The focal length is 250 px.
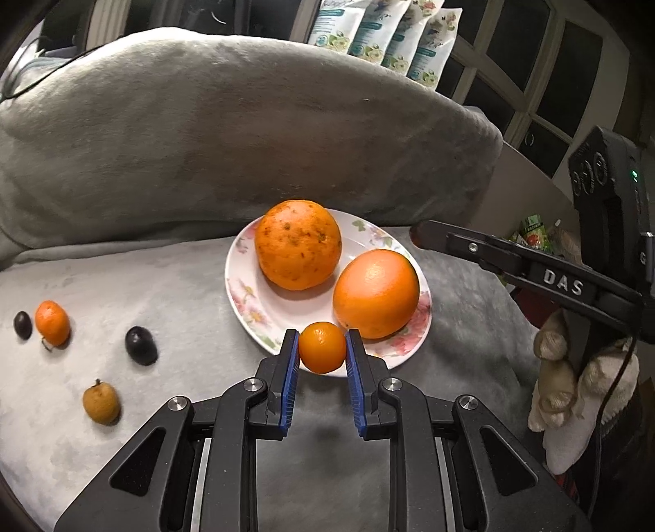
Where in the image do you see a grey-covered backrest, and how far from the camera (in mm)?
[245, 143], 182 mm

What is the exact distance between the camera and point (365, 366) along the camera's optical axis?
9.0cm

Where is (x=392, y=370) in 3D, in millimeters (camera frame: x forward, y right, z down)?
(187, 56, 79)

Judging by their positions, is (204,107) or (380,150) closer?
(204,107)

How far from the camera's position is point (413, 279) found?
0.573 feet

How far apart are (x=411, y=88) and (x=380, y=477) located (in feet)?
1.112

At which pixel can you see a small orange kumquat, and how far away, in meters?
(321, 347), 0.105 meters

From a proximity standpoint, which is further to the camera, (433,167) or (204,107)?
(433,167)

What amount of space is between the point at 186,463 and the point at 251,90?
220 millimetres

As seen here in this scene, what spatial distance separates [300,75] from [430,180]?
0.220m

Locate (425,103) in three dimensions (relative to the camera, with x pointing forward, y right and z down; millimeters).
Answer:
(212, 111, -183)

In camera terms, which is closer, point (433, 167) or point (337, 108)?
point (337, 108)

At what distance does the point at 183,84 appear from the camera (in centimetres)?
12.2

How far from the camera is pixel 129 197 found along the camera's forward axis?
16.5cm

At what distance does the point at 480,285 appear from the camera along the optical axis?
0.974 feet

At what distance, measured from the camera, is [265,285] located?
201mm

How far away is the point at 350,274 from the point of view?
0.582 ft

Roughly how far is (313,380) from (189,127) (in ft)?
0.691

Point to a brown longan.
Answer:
(101, 404)

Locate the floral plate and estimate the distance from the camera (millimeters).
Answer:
[242, 286], 179 millimeters

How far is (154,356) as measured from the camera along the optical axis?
142 mm

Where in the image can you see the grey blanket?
[122, 409]
